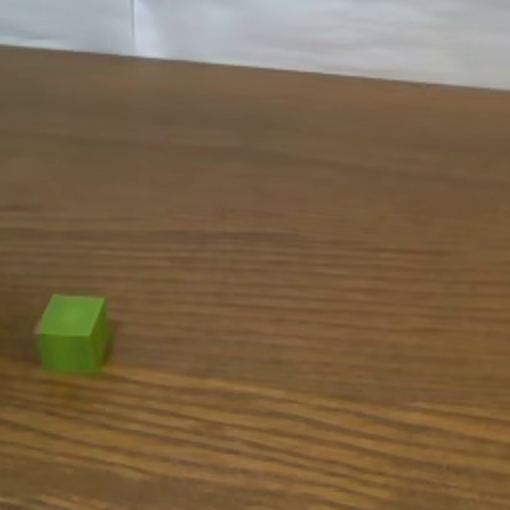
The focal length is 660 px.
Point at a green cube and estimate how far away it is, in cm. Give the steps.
Pixel: (73, 331)
Opposite edges: (71, 370), (76, 296)
Size in pixels = √((76 − 71)² + (370 − 296)²) = 74 px
Real size ≈ 3.5 cm
Depth = focal length × real size / size in pixels = 660 × 3.5 / 74 = 31.2 cm
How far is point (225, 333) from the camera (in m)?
0.343
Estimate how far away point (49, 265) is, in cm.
38.4
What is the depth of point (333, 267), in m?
0.395
